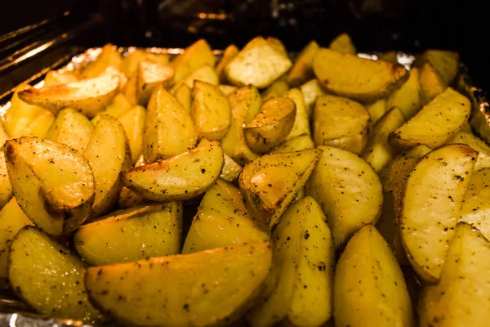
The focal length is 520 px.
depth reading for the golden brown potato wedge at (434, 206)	25cm
